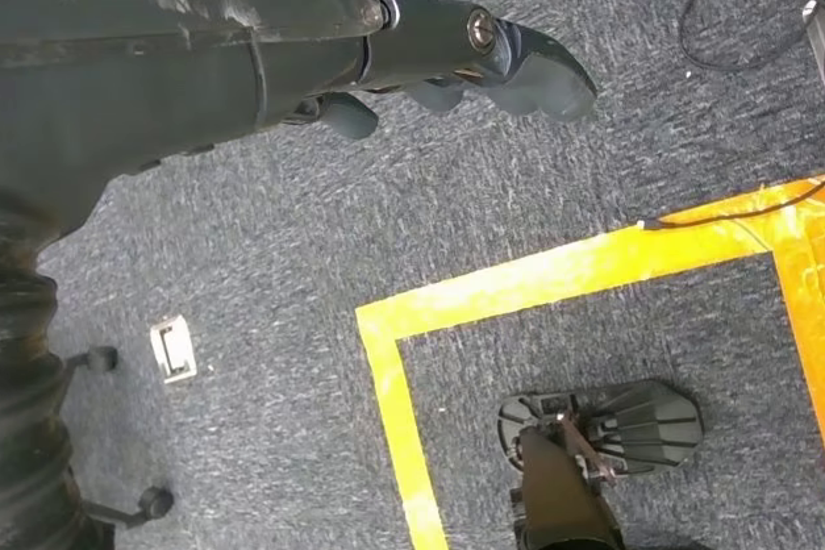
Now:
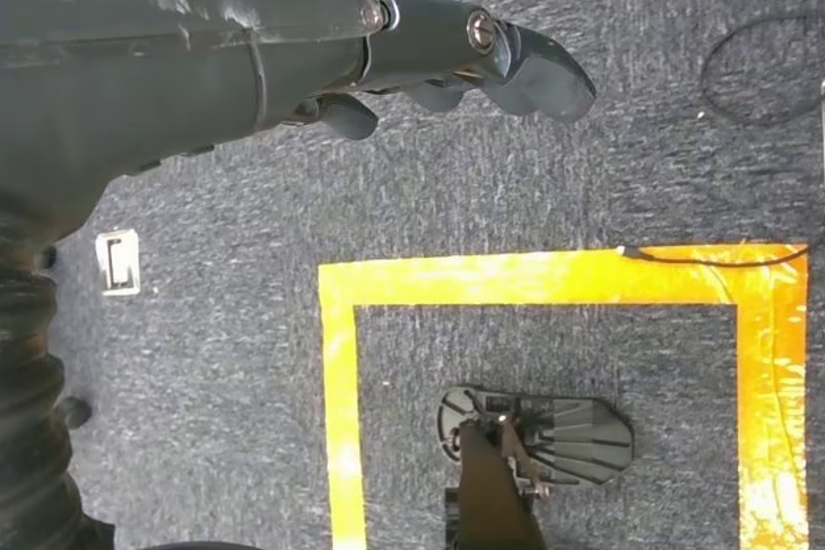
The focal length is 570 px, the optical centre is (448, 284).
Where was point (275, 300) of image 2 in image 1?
[322, 352]
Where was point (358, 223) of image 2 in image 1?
[384, 259]
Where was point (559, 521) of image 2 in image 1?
[644, 514]
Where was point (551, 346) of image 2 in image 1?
[595, 336]
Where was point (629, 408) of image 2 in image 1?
[688, 381]
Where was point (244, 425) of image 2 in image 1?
[315, 481]
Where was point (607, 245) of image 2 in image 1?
[626, 223]
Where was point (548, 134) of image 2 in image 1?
[545, 131]
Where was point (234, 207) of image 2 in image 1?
[267, 272]
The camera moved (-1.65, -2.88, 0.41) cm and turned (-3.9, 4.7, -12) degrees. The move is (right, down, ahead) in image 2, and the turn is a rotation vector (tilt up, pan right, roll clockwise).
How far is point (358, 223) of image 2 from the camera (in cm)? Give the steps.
Match in image 1: (384, 259)
Lens distortion: small
Corrected for the turn = (384, 259) rotated by (3.9, -4.7, 12) degrees = (347, 202)
Disparity in y = 202 - 223 = -21 px
Pixels from centre = 202 - 284 = -82 px
Depth = (focal length * move down - pixels from centre * move ahead) / disparity = (570 * (-2.88) - (-82) * 0.41) / (-21) = (-1641.6 - (-33.62)) / (-21) = -1607.98 / (-21) = 76.6 cm
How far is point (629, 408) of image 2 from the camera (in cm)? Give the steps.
Match in image 1: (688, 381)
Lens distortion: small
Corrected for the turn = (688, 381) rotated by (3.9, -4.7, 12) degrees = (612, 380)
Disparity in y = 380 - 408 = -28 px
Pixels from centre = 380 - 284 = 96 px
Depth = (focal length * move down - pixels from centre * move ahead) / disparity = (570 * (-2.88) - 96 * 0.41) / (-28) = (-1641.6 - 39.36) / (-28) = -1680.96 / (-28) = 60.0 cm
